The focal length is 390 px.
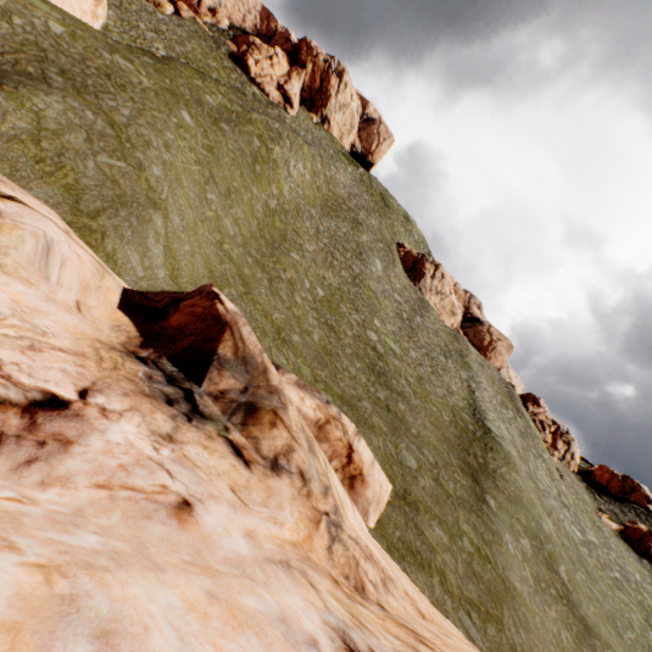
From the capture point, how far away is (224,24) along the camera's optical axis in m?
64.0

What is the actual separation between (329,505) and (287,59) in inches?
3022

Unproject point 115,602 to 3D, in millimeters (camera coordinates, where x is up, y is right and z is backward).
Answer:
(-1802, -1375, -2523)

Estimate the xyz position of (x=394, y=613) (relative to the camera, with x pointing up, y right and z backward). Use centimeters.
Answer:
(-514, 122, -691)

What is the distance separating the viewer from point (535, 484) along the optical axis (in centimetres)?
3234

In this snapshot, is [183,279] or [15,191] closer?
[15,191]

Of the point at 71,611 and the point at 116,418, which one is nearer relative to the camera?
the point at 71,611

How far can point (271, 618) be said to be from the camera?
3.81 m

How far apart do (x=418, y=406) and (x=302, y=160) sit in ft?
101

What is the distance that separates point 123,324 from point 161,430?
4.74 m

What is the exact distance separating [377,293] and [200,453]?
1360 inches

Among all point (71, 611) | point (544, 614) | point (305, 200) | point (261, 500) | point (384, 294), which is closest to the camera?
point (71, 611)

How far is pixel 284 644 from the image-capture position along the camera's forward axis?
3.46 m

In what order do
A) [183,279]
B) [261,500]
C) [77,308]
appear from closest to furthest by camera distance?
1. [261,500]
2. [77,308]
3. [183,279]

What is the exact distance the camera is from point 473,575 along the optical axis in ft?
52.5

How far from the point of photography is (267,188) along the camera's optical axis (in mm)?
32161

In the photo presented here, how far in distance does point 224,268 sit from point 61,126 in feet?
28.9

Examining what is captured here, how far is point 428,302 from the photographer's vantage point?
2275 inches

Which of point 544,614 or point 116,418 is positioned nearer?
point 116,418

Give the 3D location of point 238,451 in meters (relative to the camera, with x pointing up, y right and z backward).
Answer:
(-2.83, -1.98, -8.78)

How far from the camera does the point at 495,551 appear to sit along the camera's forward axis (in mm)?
18734

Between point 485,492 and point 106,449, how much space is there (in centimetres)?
2309

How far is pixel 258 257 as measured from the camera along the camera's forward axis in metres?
25.5
